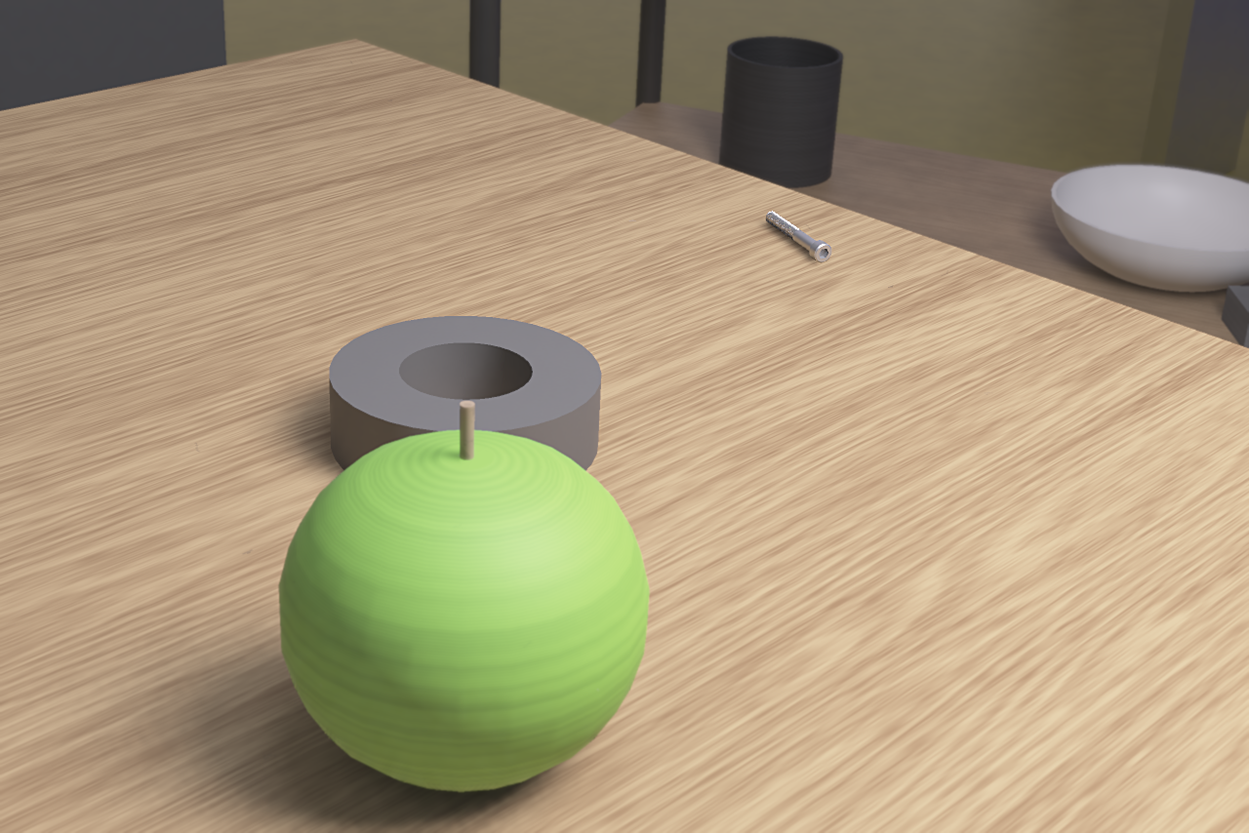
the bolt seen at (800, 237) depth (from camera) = 57.9cm
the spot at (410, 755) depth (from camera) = 31.0cm
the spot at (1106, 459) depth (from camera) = 46.3cm
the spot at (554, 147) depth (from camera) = 65.8cm
